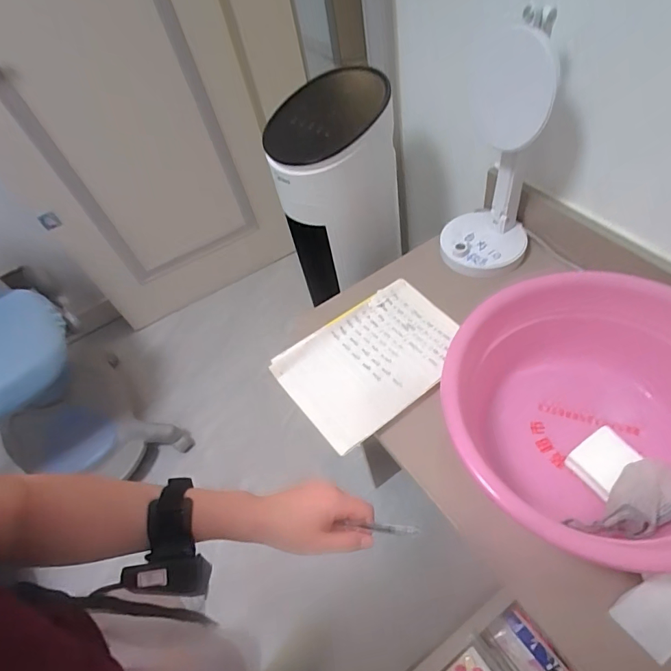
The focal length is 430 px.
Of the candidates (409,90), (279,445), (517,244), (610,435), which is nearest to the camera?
(610,435)

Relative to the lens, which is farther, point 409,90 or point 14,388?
point 14,388

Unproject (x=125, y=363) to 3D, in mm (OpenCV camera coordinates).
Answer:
(-847, 129, 1875)

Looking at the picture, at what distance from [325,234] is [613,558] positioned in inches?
25.54

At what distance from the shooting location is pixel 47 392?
1.647 m

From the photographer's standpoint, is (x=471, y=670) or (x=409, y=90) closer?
(x=471, y=670)

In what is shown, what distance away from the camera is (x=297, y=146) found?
2.520 ft

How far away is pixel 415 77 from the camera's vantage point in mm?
805

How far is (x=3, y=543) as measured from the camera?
1.151 feet

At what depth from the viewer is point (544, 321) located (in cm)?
55.7

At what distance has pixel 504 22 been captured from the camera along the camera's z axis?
798mm

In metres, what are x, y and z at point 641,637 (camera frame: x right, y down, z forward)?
(0.307, 0.304, 0.373)

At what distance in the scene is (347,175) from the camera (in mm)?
729

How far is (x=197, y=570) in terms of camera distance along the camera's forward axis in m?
0.390

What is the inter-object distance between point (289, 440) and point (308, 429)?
0.257ft

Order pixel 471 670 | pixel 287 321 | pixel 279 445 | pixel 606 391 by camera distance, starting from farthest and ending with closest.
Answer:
pixel 287 321 → pixel 279 445 → pixel 606 391 → pixel 471 670

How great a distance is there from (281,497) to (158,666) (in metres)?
0.206

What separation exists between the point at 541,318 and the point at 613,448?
187mm

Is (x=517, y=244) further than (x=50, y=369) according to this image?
No

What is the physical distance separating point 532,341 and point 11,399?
1.502m

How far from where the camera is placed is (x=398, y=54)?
29.72 inches

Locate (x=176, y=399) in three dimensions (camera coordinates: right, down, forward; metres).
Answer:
(-0.600, 0.255, 1.716)

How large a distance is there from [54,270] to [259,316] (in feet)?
2.489
